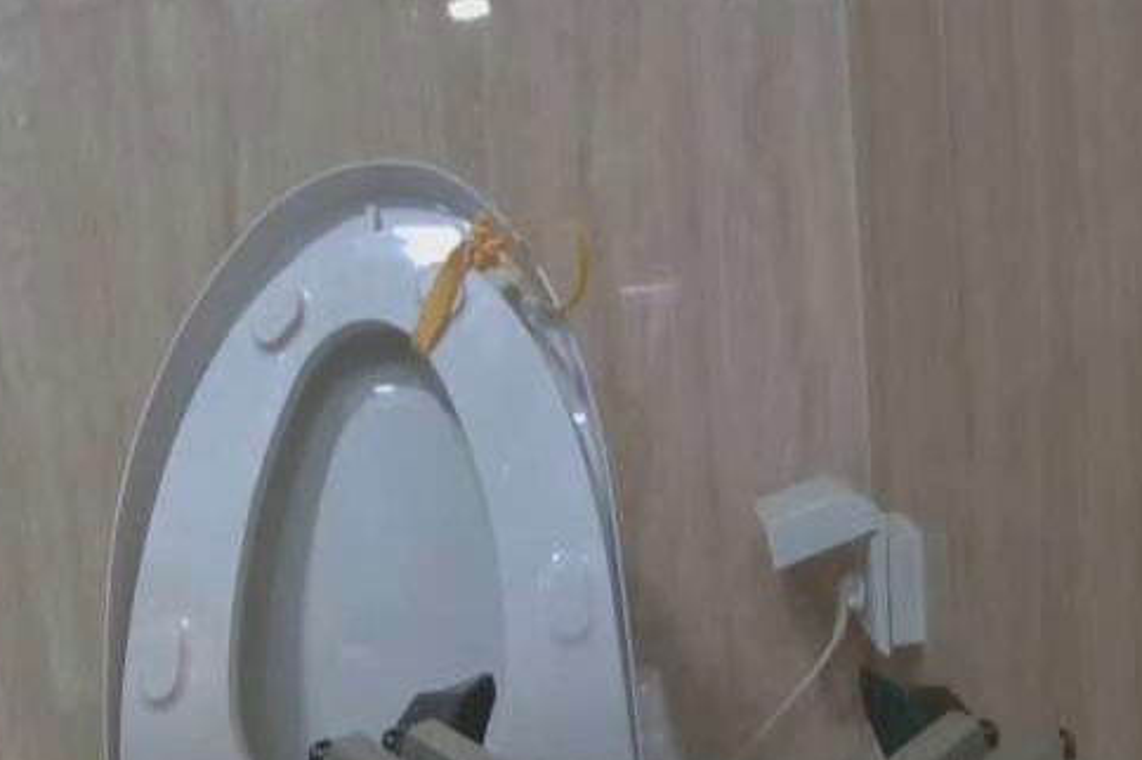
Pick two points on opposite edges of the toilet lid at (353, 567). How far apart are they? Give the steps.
True size ≈ 37.9 cm
Edge pixels: (110, 597), (614, 535)
Size in the image = sqrt((614 - 110)^2 + (597 - 535)^2) = 508 px
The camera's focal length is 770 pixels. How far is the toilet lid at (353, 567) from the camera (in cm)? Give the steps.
Depth = focal length * true size / size in the image = 770 * 37.9 / 508 = 57.4 cm
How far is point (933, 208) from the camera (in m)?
0.734
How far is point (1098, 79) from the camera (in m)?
0.471
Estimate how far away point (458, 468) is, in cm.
62.2
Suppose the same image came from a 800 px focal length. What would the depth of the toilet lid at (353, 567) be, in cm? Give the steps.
Depth = focal length * true size / size in the image = 800 * 37.9 / 508 = 59.7 cm
